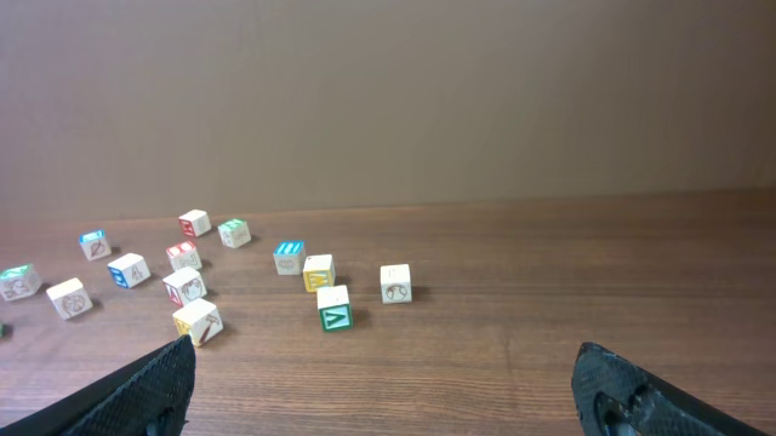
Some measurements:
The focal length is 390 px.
Between the claim that the small wooden cube at x=198, y=319 is further left than the green-faced cube at x=335, y=313 and the claim that the green-faced cube at x=335, y=313 is further left than the small wooden cube at x=198, y=319, which is correct, the first claim or the second claim? -> the first claim
If the arms must not cross, with one working from the image's left and the other from its right, which object goes to the left arm, the green-faced cube at x=335, y=313 or the small wooden cube at x=198, y=319? -> the small wooden cube
